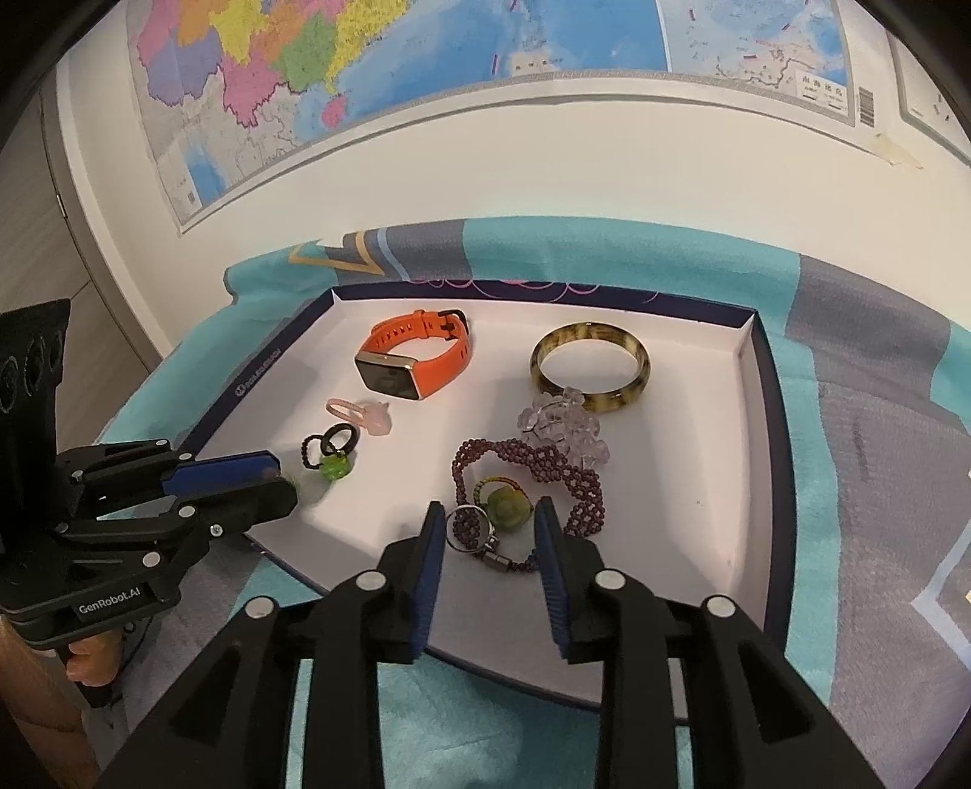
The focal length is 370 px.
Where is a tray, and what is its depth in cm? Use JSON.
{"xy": [692, 477], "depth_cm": 13.6}
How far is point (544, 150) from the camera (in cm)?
21.1
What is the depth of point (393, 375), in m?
0.19
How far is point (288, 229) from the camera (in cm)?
36.3
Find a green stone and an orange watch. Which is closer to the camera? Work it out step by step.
Green stone: at (507, 505), depth ≈ 13.5 cm
Orange watch: at (395, 376), depth ≈ 18.8 cm
Depths: 13.5 < 18.8
Answer: green stone
